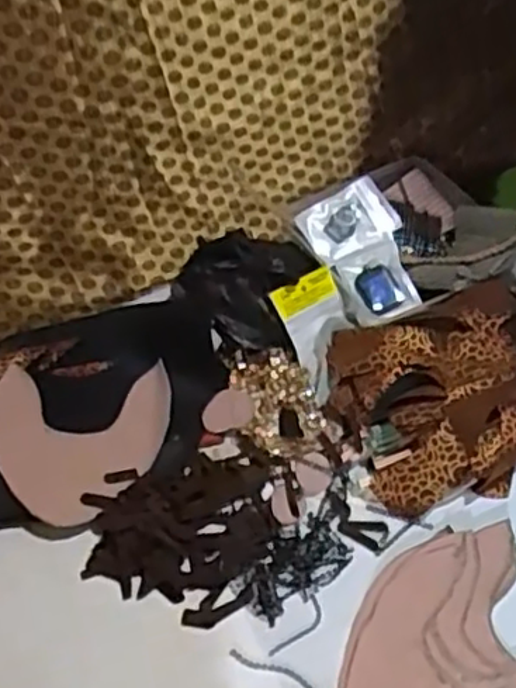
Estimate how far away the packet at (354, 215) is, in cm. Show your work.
Opposite edges: (308, 248), (388, 202)
Real size ≈ 10.0 cm
Size in the image = √((388 − 308)² + (248 − 202)²) = 92 px
Focal length ≈ 810 px
Depth = focal length × real size / size in the image = 810 × 10.0 / 92 = 88.0 cm
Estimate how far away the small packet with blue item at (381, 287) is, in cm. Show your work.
Opposite edges: (359, 249), (390, 319)
Real size ≈ 8.0 cm
Size in the image = √((390 − 359)² + (319 − 249)²) = 77 px
Depth = focal length × real size / size in the image = 810 × 8.0 / 77 = 84.2 cm
